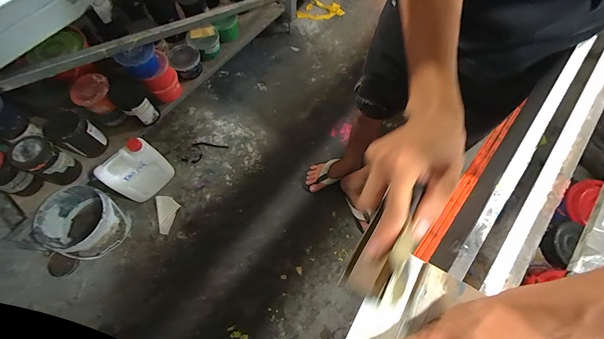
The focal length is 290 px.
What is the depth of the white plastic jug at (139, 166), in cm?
109.6
